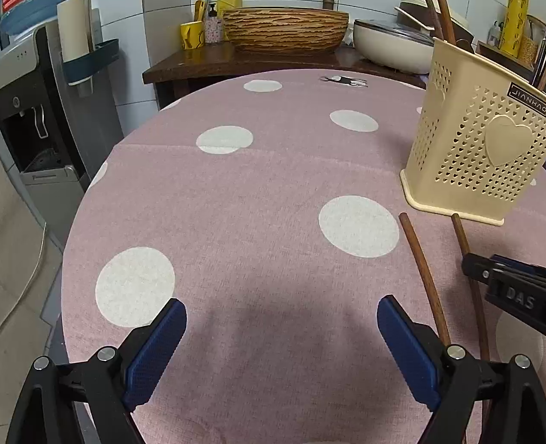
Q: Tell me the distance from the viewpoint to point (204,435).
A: Around 11cm
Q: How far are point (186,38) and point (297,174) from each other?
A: Around 84cm
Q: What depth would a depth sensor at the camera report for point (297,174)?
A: Around 26cm
